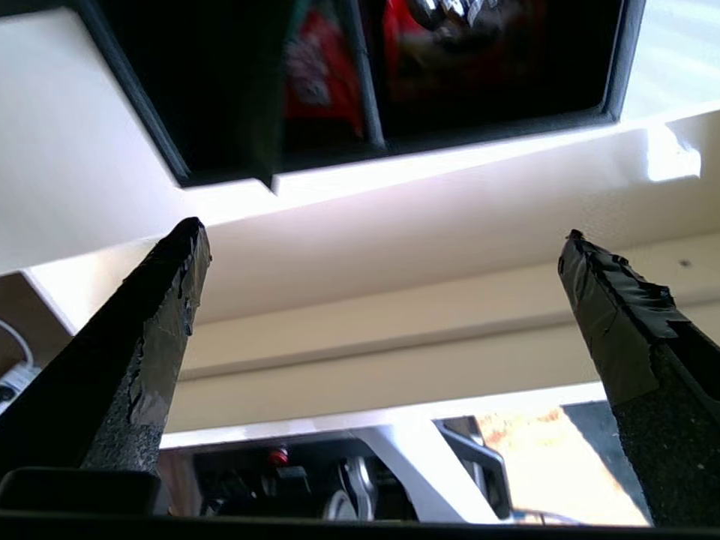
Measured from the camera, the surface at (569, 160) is 34.6 centimetres away.
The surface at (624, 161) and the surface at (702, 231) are 9.0 centimetres apart.
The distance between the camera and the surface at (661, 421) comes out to 9.5 centimetres.
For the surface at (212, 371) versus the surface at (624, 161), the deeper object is the surface at (212, 371).
